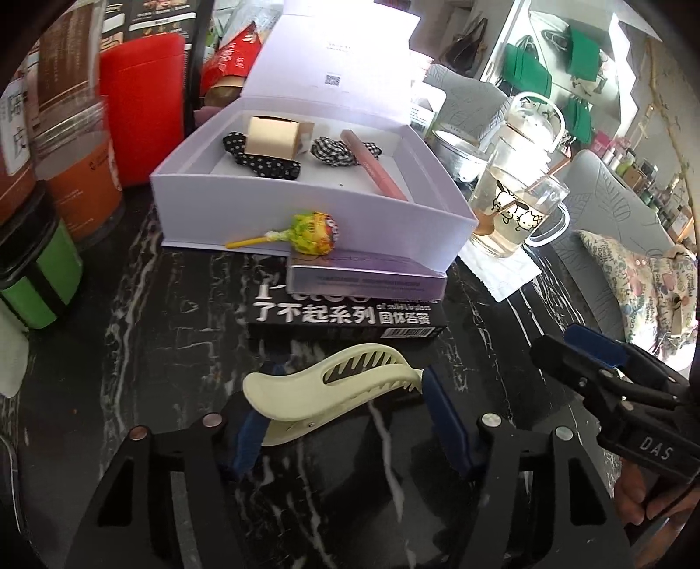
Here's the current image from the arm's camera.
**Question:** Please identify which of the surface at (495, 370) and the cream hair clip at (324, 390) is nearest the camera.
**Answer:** The cream hair clip at (324, 390).

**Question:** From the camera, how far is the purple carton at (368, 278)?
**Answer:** 13.8 cm.

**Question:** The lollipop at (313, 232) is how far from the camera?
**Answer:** 13.9 cm.

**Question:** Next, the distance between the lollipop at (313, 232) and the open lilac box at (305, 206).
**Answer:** 2.3 cm.

